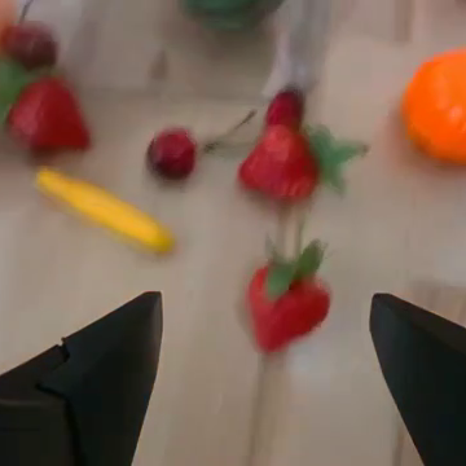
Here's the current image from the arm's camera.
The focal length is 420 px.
If the end effector travels 1 in straight along where it's pointed, does it stop short of the strawberry at pixel 286,300?
Yes.
How much lateral travel brings the tool tip in line with the strawberry at pixel 286,300 in inches? Digits only. Use signs: + is right.
0.4
